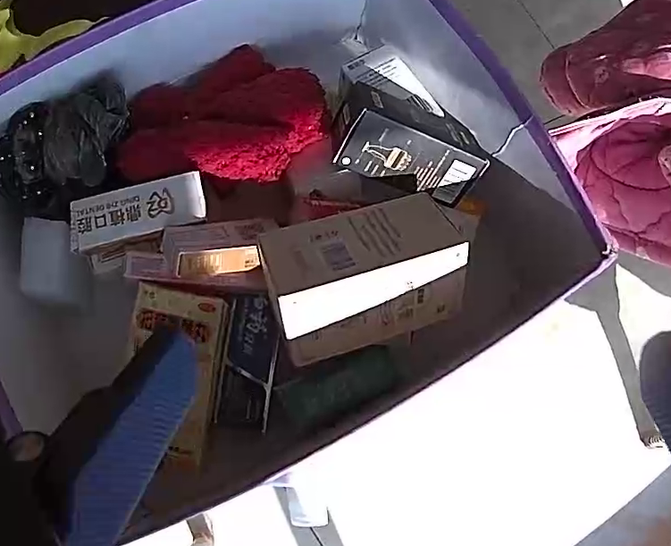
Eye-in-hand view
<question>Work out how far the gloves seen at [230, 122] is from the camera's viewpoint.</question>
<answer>32.0 cm</answer>
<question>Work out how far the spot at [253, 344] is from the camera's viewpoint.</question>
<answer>31.0 cm</answer>
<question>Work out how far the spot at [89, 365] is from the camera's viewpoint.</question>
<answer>30.0 cm</answer>
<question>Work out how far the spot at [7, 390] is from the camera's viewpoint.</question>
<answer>23.5 cm</answer>
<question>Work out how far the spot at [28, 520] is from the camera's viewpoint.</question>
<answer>6.6 cm</answer>
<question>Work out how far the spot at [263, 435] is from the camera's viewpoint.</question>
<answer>30.2 cm</answer>
